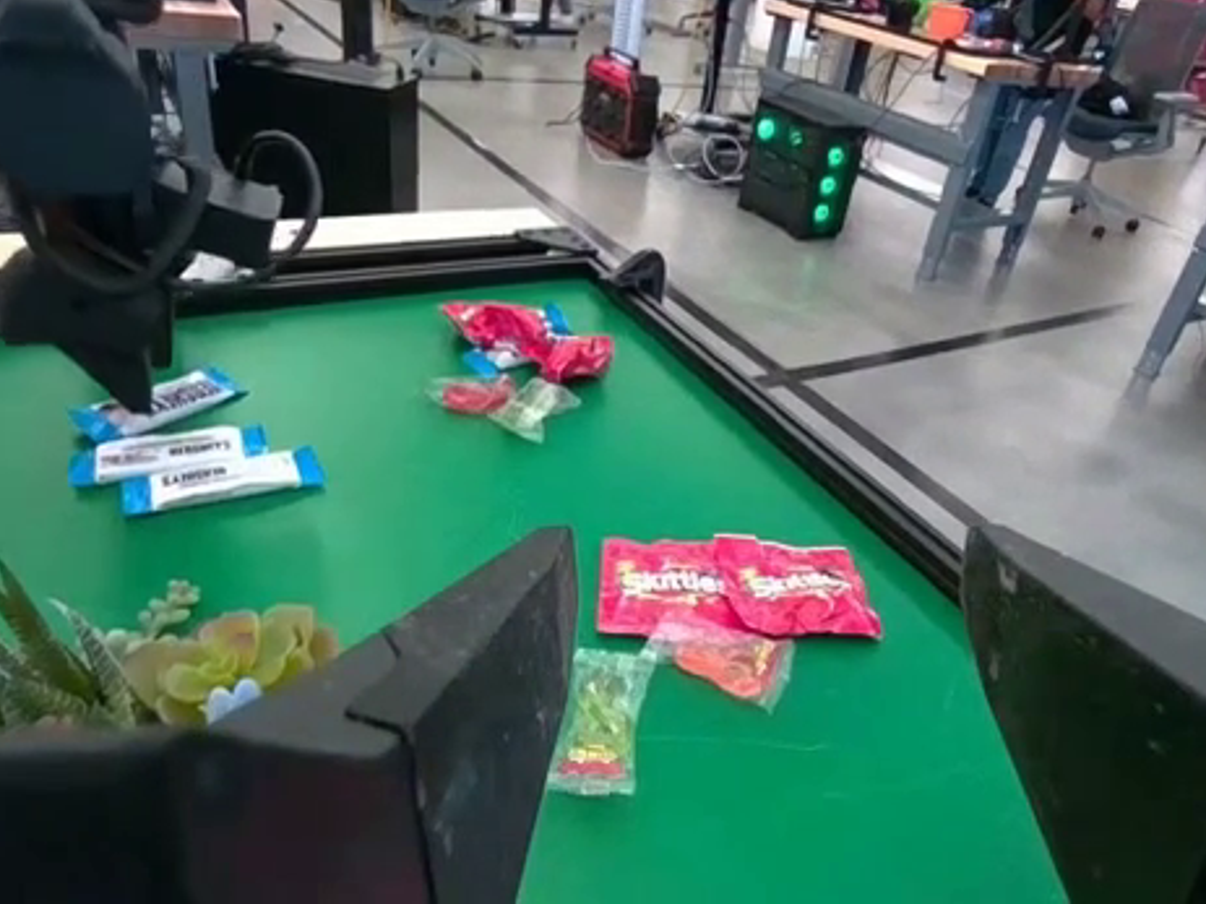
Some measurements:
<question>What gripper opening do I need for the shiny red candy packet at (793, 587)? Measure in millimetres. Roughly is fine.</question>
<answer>In reality, the shiny red candy packet at (793, 587) is 79 millimetres wide.</answer>
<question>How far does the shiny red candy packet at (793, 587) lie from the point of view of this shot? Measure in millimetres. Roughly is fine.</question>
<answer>From where the picture was taken, the shiny red candy packet at (793, 587) is about 455 millimetres away.</answer>
